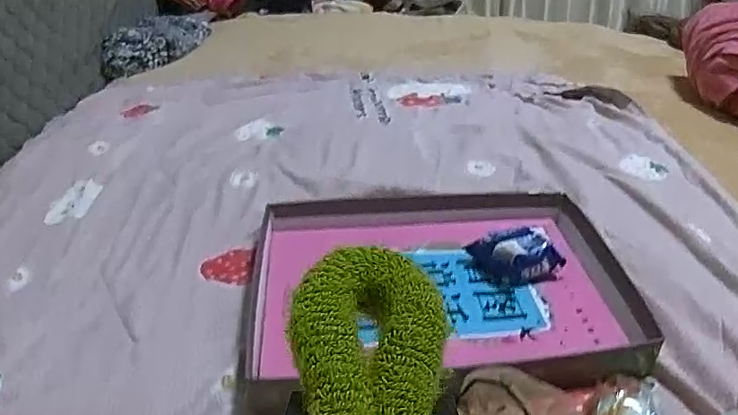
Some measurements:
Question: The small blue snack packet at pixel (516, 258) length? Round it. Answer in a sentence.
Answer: Taking its longest dimension, the small blue snack packet at pixel (516, 258) measures about 8 centimeters.

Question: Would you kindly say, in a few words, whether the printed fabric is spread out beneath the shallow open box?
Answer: Yes, it is underneath.

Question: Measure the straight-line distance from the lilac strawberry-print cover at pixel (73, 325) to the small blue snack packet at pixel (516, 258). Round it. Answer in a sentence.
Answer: Measured point to point, the lilac strawberry-print cover at pixel (73, 325) and the small blue snack packet at pixel (516, 258) are 38 centimeters apart.

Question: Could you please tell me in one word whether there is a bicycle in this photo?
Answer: No

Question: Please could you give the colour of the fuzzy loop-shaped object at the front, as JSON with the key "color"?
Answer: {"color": "green"}

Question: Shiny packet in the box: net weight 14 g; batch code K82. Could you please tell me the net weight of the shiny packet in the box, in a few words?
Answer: 14 g

